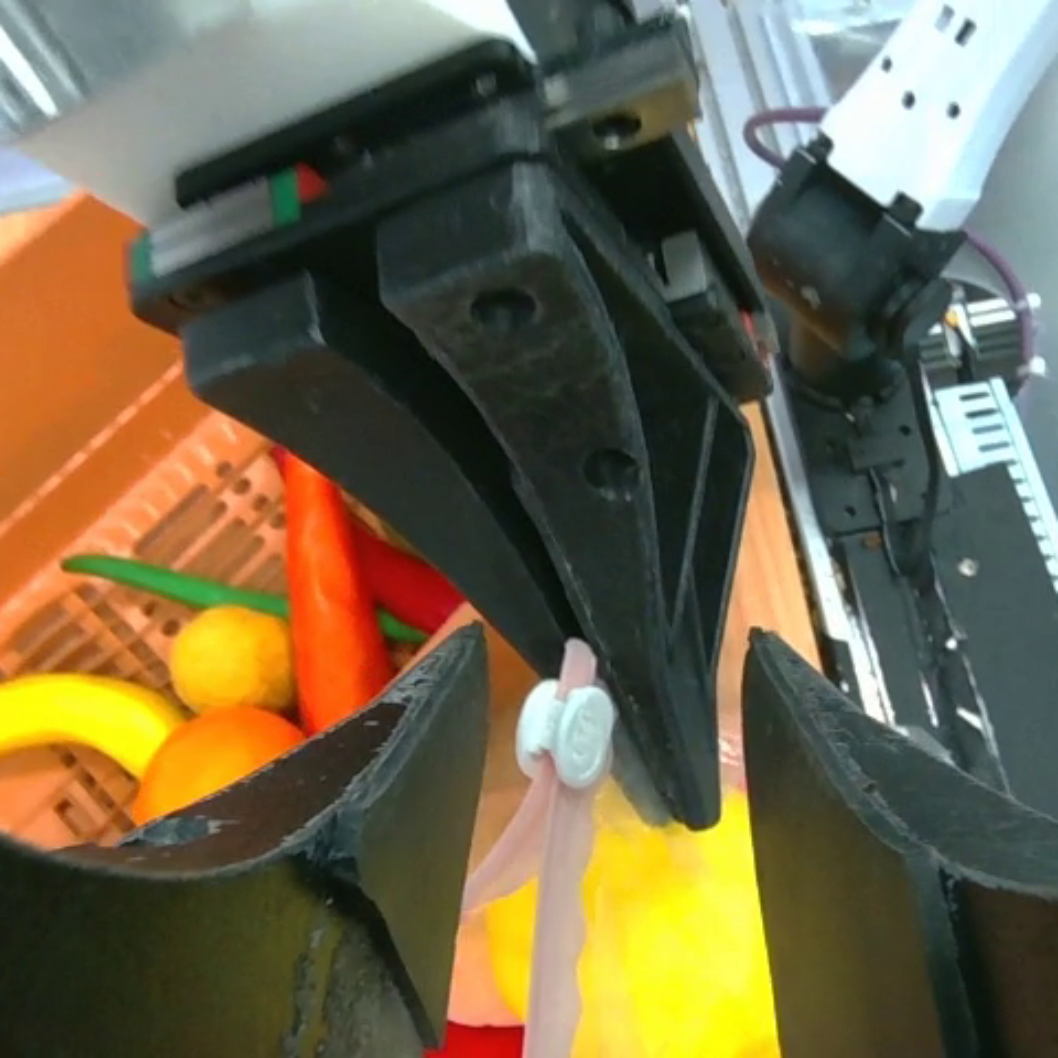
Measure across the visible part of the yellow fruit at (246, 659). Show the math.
Real span ≈ 5.3 cm
Edge pixels: (170, 659), (289, 659)
Span in the image = 289 − 170 = 119 px
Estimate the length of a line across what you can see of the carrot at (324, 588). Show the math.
Real span ≈ 3.4 cm
Edge pixels: (288, 592), (365, 584)
Span in the image = √((365 − 288)² + (592 − 584)²) = 77 px
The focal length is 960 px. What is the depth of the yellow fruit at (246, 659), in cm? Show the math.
Depth = focal length × real span ÷ span in the image = 960 × 5.3 ÷ 119 = 42.8 cm
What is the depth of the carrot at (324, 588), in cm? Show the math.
Depth = focal length × real span ÷ span in the image = 960 × 3.4 ÷ 77 = 42.4 cm
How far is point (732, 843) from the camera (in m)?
0.21
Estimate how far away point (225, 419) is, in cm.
53.4
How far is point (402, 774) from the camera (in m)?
0.09
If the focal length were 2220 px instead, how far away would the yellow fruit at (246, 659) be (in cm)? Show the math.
Depth = focal length × real span ÷ span in the image = 2220 × 5.3 ÷ 119 = 98.9 cm
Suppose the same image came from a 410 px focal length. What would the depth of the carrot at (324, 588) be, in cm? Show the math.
Depth = focal length × real span ÷ span in the image = 410 × 3.4 ÷ 77 = 18.1 cm
